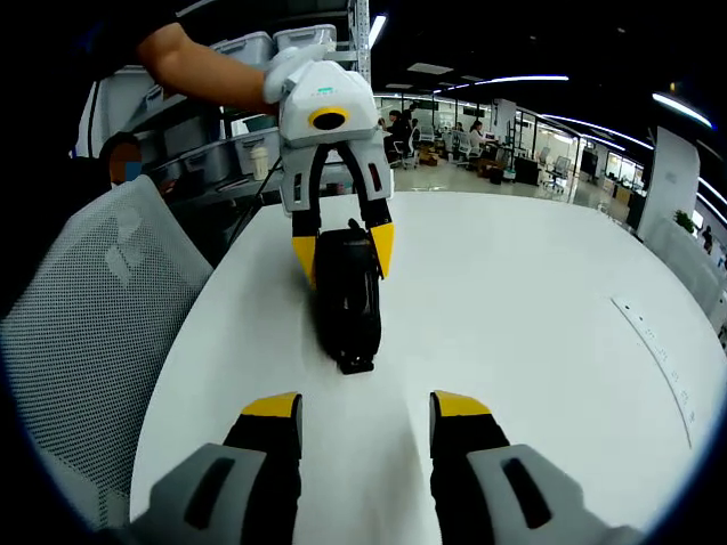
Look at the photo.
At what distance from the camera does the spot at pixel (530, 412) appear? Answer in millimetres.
127 mm or so.
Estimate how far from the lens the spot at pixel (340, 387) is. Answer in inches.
About 6.5 in from the camera.
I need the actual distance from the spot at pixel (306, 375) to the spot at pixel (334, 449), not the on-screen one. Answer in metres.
They're about 0.066 m apart.
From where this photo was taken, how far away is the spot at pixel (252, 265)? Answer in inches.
12.5 in from the camera.
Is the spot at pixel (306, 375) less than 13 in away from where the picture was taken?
Yes
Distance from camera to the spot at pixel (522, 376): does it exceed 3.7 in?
Yes
